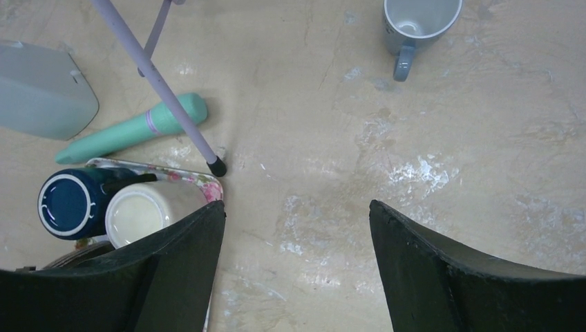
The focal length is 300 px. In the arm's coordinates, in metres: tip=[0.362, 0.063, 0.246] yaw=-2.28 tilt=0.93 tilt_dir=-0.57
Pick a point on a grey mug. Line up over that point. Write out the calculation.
Grey mug: at (418, 20)
Where the gripper would land: (329, 210)
Offset right in the image ≈ 0.110 m
Offset up in the image ≈ 0.222 m
Image right, in the arm's axes = (cos(yaw), sin(yaw)) = (cos(-2.28), sin(-2.28)) = (-0.651, -0.759)
Image up, in the arm's axes = (-sin(yaw), cos(yaw)) = (0.759, -0.651)
Move = offset right · image right + offset up · image up = 0.110 · (-0.651, -0.759) + 0.222 · (0.759, -0.651) = (0.097, -0.228) m
Target = tip + move = (0.362, 0.063) + (0.097, -0.228) = (0.459, -0.165) m
Distance to move = √(0.097² + (-0.228)²) = 0.248 m
Already lined up (within 0.02 m)? 0.248 ≥ 0.02, so no
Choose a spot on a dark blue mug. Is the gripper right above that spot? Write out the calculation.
Dark blue mug: at (78, 190)
Where the gripper would land: (329, 210)
Offset right in the image ≈ -0.273 m
Offset up in the image ≈ 0.022 m
Image right, in the arm's axes = (cos(yaw), sin(yaw)) = (cos(-2.28), sin(-2.28)) = (-0.651, -0.759)
Image up, in the arm's axes = (-sin(yaw), cos(yaw)) = (0.759, -0.651)
Move = offset right · image right + offset up · image up = -0.273 · (-0.651, -0.759) + 0.022 · (0.759, -0.651) = (0.194, 0.193) m
Target = tip + move = (0.362, 0.063) + (0.194, 0.193) = (0.556, 0.256) m
Distance to move = √(0.194² + 0.193²) = 0.274 m
Lined up (within 0.02 m)? 0.274 ≥ 0.02, so no
